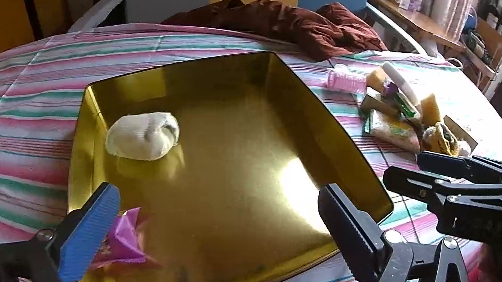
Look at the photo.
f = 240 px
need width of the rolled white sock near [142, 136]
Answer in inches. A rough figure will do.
2 in
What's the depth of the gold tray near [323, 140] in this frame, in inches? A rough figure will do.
11 in
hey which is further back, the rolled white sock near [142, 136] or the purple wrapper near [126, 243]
the rolled white sock
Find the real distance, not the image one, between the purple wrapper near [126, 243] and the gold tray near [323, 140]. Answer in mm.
240 mm
